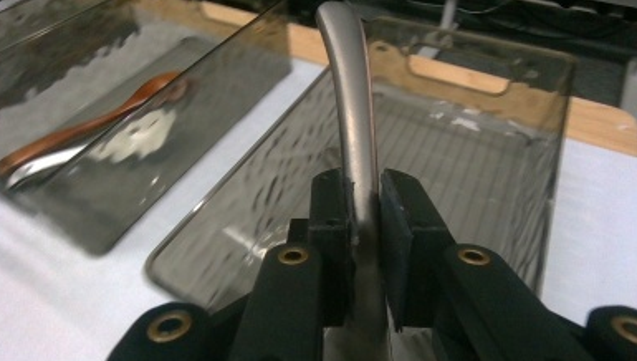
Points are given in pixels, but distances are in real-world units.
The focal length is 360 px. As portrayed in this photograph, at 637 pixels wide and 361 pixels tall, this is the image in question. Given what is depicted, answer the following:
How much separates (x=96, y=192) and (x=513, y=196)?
285mm

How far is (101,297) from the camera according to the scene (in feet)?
0.756

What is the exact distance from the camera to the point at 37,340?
21.5 centimetres

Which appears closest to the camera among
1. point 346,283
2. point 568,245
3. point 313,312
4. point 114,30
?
point 313,312

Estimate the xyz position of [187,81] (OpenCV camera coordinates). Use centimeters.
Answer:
(-9.3, -7.0, 25.8)

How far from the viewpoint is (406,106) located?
1.092 ft

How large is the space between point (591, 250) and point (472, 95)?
0.150 m

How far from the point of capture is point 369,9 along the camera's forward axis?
1.801m

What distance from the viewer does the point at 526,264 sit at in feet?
0.540

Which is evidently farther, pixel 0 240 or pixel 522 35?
pixel 522 35

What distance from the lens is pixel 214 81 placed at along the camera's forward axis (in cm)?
28.2

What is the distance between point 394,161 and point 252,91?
0.145 metres

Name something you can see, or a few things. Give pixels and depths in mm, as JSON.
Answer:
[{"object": "metal utensil", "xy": [353, 125], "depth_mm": 97}]

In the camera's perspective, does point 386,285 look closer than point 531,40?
Yes

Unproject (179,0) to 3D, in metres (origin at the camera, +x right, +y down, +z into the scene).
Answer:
(-0.152, -0.197, 0.395)

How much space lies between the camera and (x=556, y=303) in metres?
0.213

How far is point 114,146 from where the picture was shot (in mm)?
224

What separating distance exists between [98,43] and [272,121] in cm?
18.3
